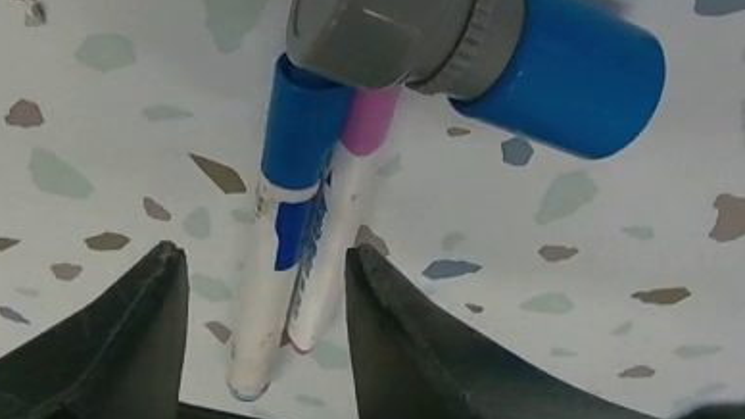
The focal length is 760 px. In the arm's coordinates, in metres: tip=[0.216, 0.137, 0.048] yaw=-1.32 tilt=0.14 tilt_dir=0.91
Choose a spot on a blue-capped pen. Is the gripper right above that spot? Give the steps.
Blue-capped pen: pixel (308, 108)
Spot straight below the gripper: (274, 157)
Offset right in the image: about 0.007 m
Offset up in the image: about 0.015 m
Image right, in the arm's axes = (cos(yaw), sin(yaw)) = (cos(-1.32), sin(-1.32)) = (0.248, -0.969)
Image up, in the arm's axes = (-sin(yaw), cos(yaw)) = (0.969, 0.248)
Move = offset right * image right + offset up * image up = 0.007 * (0.248, -0.969) + 0.015 * (0.969, 0.248) = (0.016, -0.003) m
Target = tip + move = (0.216, 0.137) + (0.016, -0.003) = (0.232, 0.134) m
Distance to move = sqrt(0.016^2 + (-0.003)^2) = 0.016 m
Lined up (within 0.02 m)? 0.016 < 0.02, so yes
